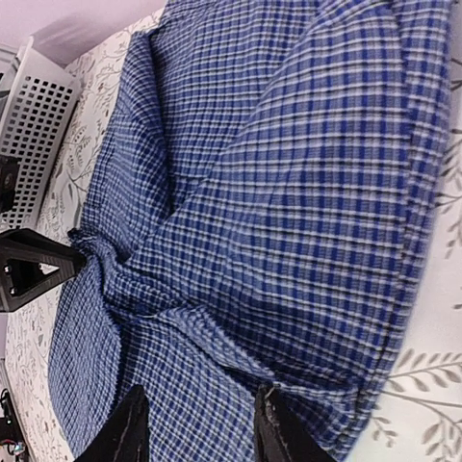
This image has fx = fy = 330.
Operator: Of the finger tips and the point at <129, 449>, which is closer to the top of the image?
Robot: the finger tips
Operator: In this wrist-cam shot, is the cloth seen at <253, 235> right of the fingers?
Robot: yes
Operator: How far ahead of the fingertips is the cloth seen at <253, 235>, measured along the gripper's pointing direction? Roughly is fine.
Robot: 0.06 m
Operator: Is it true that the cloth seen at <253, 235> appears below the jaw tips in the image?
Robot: no
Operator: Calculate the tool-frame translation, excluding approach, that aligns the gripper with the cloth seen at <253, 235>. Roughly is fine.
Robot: 0.02 m right, 0.03 m up
